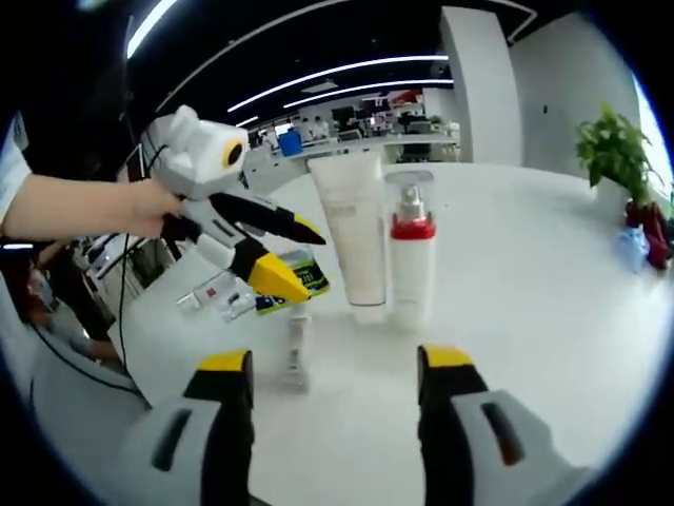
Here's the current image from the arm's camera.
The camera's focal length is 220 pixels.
- If you stretched a string from point (341, 101) straight to point (215, 312), how long would it be? (Unit: metres) No need to be exact.
= 5.95
- Tell me the distance from the viewpoint to point (434, 148). (Unit: metres) No need to be exact.
= 2.73
- Okay, how far behind point (498, 235) does point (341, 101) sit? (Unit: metres) No need to be exact.
= 4.41
- Please report the distance between the lens and point (292, 344). (Unit: metres) No need to be exact.
= 0.21
- Compute the norm of the vector from point (434, 148) to point (292, 344). (Unit: metres) No need to be exact.
= 3.33
